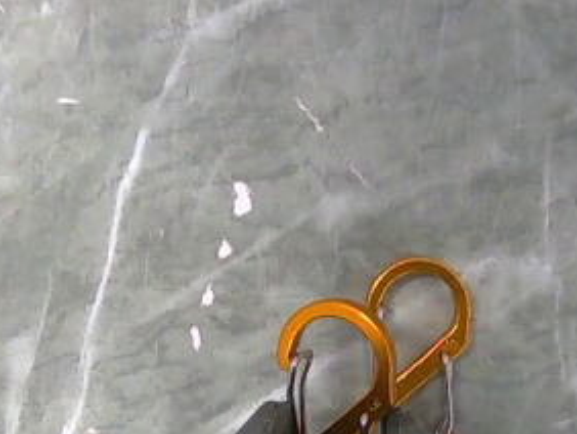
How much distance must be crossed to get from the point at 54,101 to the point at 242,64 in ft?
0.126

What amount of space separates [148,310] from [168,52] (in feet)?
0.173

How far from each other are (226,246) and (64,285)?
0.112 feet

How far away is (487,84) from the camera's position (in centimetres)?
17.1

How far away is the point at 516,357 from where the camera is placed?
0.171 m

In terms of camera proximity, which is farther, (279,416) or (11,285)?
(11,285)

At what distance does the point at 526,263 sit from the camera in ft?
0.560

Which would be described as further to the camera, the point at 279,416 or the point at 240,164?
the point at 240,164

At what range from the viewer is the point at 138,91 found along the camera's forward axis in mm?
171

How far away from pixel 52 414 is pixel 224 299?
4.4cm

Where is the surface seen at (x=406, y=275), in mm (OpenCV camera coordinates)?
(25, 13, 171)

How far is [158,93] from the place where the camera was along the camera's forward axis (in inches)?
6.74

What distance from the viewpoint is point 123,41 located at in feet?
0.561

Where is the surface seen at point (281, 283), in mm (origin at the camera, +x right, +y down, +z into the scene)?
(-1, 14, 171)

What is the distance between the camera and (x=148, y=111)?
6.74 inches

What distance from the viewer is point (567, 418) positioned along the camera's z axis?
17.1cm

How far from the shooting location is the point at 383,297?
6.73 inches

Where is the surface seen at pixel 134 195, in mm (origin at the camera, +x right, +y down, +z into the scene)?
(-31, -4, 171)

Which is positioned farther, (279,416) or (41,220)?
(41,220)

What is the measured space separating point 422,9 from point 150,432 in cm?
10.6

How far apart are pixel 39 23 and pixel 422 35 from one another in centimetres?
7.7
